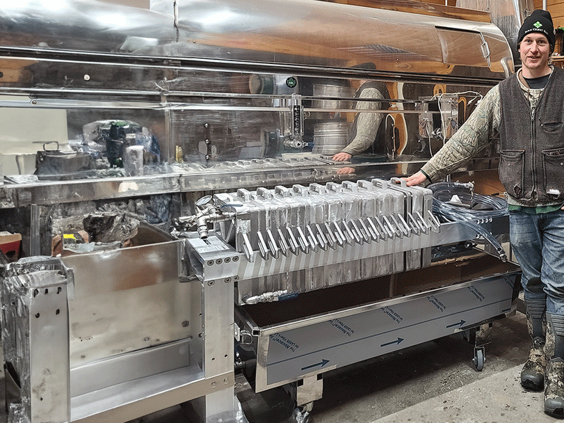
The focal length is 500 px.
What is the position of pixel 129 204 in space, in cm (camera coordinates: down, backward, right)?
(-3, -217, -66)

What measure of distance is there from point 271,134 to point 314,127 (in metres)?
0.23

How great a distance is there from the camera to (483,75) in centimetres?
305

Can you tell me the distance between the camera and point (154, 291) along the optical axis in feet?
5.48

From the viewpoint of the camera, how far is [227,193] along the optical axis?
2.17 meters

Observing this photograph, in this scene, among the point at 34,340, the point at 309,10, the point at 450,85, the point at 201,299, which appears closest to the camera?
the point at 34,340

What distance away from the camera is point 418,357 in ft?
8.53

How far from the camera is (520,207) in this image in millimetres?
2235

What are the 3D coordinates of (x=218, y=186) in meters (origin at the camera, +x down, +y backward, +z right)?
(-0.11, -2.30, -0.29)

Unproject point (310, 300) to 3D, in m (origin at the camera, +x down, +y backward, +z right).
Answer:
(0.41, -2.34, 0.13)

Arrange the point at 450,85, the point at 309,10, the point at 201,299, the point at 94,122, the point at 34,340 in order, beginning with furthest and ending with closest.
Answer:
the point at 450,85 > the point at 309,10 > the point at 94,122 > the point at 201,299 > the point at 34,340

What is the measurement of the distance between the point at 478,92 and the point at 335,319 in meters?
1.83

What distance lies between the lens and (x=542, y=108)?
6.88ft

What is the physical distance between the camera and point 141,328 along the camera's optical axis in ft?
5.54

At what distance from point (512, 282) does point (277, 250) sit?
55.3 inches

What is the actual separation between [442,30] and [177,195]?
1.83 m

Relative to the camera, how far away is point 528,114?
214cm

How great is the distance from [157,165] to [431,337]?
1.47 meters

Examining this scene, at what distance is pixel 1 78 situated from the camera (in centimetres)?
187

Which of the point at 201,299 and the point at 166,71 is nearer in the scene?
the point at 201,299

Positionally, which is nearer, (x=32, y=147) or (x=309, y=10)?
(x=32, y=147)

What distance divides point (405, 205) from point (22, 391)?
1545mm
